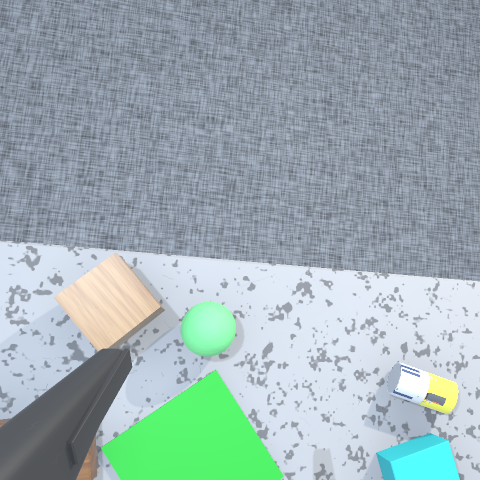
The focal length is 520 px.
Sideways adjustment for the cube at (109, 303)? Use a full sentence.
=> The side-to-side move that centers the gripper on the cube at (109, 303) is 14 cm to the left.
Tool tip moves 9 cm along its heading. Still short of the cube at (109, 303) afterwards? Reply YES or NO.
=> YES.
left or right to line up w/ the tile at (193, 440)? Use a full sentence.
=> Horizontally, the tile at (193, 440) is offset from the gripper to the left.
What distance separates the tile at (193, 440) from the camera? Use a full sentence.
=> The estimated depth of the tile at (193, 440) from the camera is 38 cm.
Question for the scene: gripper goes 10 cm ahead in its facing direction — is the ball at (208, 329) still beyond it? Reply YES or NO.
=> YES.
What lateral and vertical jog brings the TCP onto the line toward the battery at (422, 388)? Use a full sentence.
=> The sideways and vertical offset from the gripper's axis to the battery at (422, 388) is 8 cm to the right and 18 cm down.
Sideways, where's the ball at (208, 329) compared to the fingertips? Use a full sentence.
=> The TCP must translate sideways to align with the ball at (208, 329), by 8 cm to the left.
